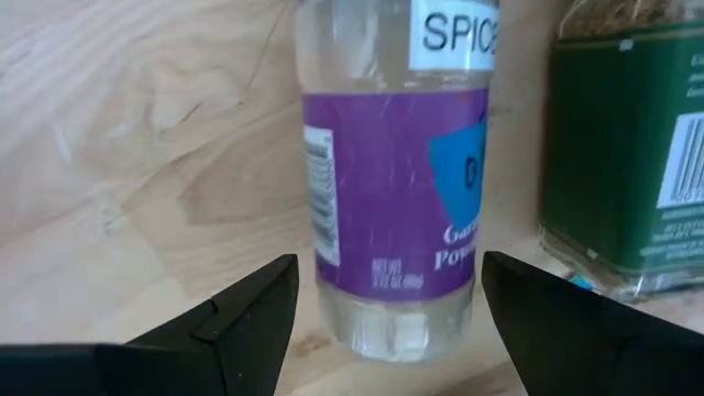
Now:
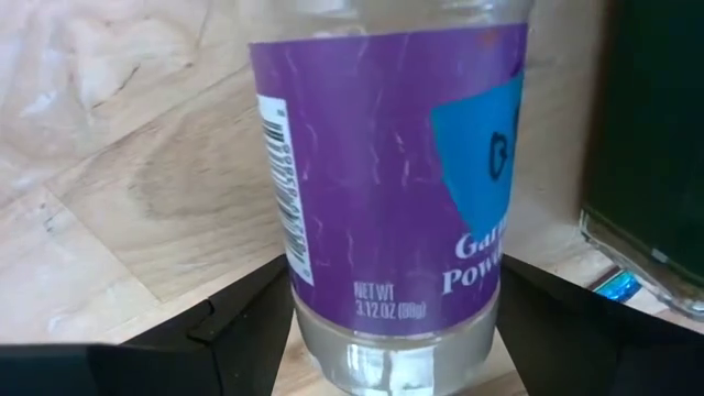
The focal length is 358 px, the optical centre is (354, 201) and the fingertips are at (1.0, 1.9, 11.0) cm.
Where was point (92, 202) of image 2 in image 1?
[146, 210]
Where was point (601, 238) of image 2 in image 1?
[554, 246]
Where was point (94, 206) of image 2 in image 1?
[147, 212]
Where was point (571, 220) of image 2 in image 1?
[532, 236]
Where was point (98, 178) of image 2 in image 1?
[155, 190]
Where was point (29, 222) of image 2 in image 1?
[91, 224]
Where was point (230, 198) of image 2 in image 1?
[259, 210]
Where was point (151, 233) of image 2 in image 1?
[190, 237]
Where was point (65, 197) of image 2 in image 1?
[125, 204]
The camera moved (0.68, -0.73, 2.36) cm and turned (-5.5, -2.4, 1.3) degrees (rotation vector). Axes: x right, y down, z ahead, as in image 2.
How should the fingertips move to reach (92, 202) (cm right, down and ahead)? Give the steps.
Match in image 1: (146, 210)
Lens distortion: small
Without the rotation = (146, 210) rotated by (5.5, 2.4, -1.3) degrees = (165, 180)
Disparity in x = 165 - 92 = 73 px
Pixels from centre = 165 - 354 = -189 px
Depth = (focal length * move right - pixels from centre * move ahead) / disparity = (358 * 0.68 - (-189) * 2.36) / 73 = (243.44 - (-446.04)) / 73 = 689.48 / 73 = 9.4 cm
Right of the camera = (x - centre x) * depth / focal length = (92 - 354) * 9.4 / 358 = -6.9 cm
Down from the camera = (y - centre y) * depth / focal length = (202 - 201) * 9.4 / 358 = 0.0 cm
Offset = (right, down, depth) - fingertips = (-6.9, 0.0, 9.4) - (1.0, 1.9, 11.0) = (-7.9, -1.9, -1.6) cm
Would the fingertips close on that exact spot? no
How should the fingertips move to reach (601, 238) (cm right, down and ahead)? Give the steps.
Match in image 1: (554, 246)
Lens distortion: small
Without the rotation = (554, 246) rotated by (5.5, 2.4, -1.3) degrees = (573, 207)
Disparity in y = 207 - 238 = -31 px
Pixels from centre = 207 - 201 = 6 px
Depth = (focal length * move down - pixels from centre * move ahead) / disparity = (358 * (-0.73) - 6 * 2.36) / (-31) = (-261.34 - 14.16) / (-31) = -275.5 / (-31) = 8.9 cm
Right of the camera = (x - centre x) * depth / focal length = (601 - 354) * 8.9 / 358 = 6.1 cm
Down from the camera = (y - centre y) * depth / focal length = (238 - 201) * 8.9 / 358 = 0.9 cm
Offset = (right, down, depth) - fingertips = (6.1, 0.9, 8.9) - (1.0, 1.9, 11.0) = (5.1, -1.0, -2.1) cm
Would the fingertips close on that exact spot? no
